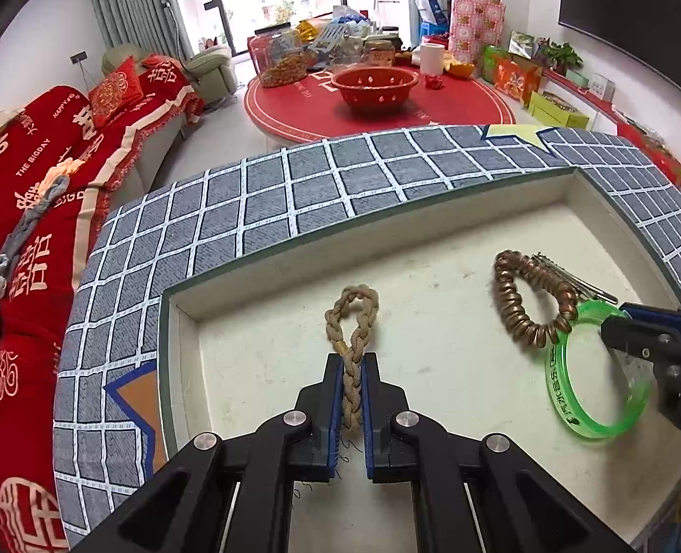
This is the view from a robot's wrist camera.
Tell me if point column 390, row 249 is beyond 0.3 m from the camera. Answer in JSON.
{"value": false}

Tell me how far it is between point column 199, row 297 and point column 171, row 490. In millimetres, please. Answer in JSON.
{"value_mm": 107}

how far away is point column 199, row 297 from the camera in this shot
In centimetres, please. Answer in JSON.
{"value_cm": 14.1}

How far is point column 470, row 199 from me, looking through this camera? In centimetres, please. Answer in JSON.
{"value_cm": 15.0}

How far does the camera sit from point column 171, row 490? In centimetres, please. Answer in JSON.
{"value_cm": 4.7}

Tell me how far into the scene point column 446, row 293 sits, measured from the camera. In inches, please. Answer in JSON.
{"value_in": 5.7}

